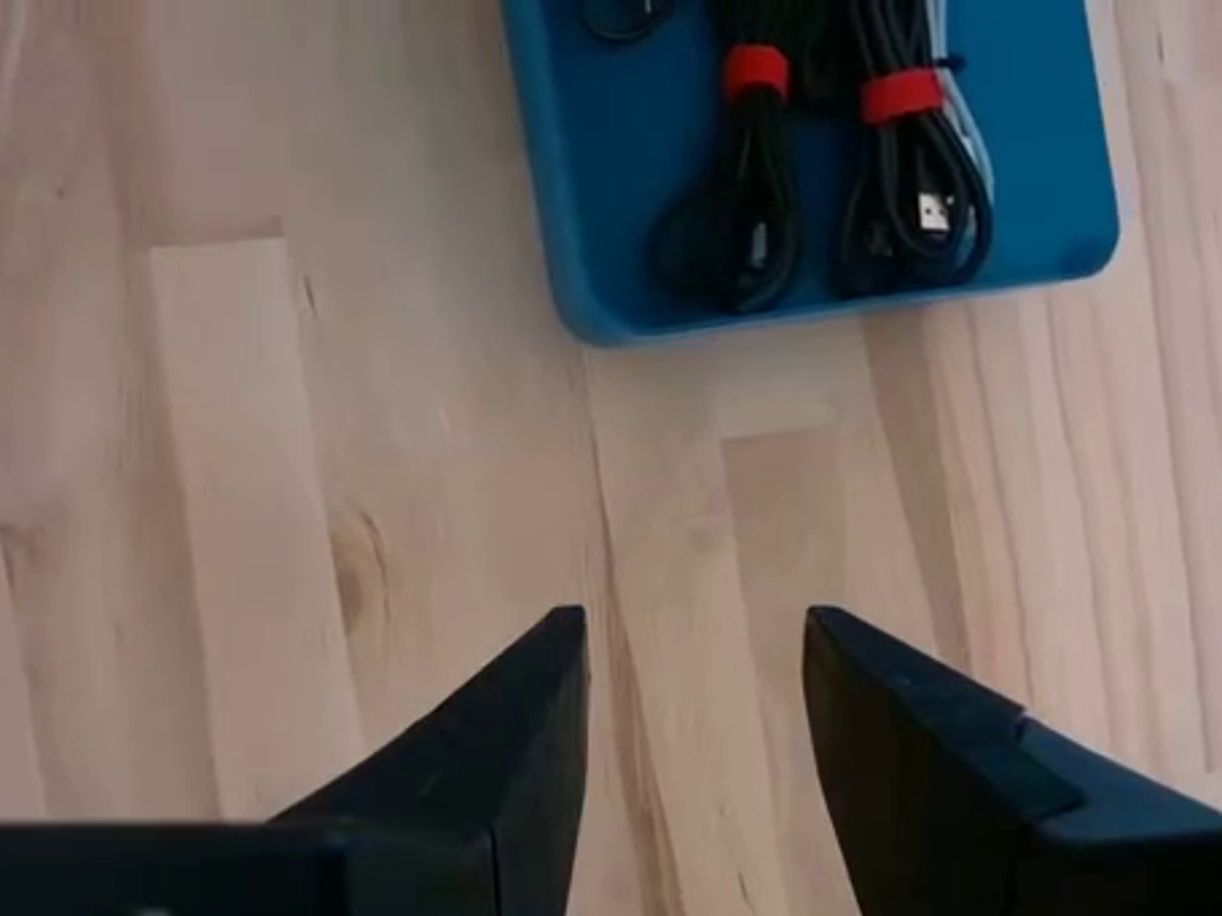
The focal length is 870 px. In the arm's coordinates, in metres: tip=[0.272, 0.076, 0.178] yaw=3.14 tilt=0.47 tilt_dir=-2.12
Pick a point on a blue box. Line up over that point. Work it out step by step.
Blue box: at (621, 103)
Where the gripper would land: (516, 562)
Error right in the image ≈ 0.037 m
Error up in the image ≈ 0.162 m
Image right, in the arm's axes = (cos(yaw), sin(yaw)) = (cos(3.14), sin(3.14)) = (-1.000, 0.002)
Image up, in the arm's axes = (-sin(yaw), cos(yaw)) = (-0.002, -1.000)
Move = error right × image right + error up × image up = 0.037 × (-1.000, 0.002) + 0.162 × (-0.002, -1.000) = (-0.037, -0.162) m
Goal = tip + move = (0.272, 0.076) + (-0.037, -0.162) = (0.235, -0.086) m
Distance to move = √((-0.037)² + (-0.162)²) = 0.166 m
Already lined up (within 0.02 m)? 0.166 ≥ 0.02, so no
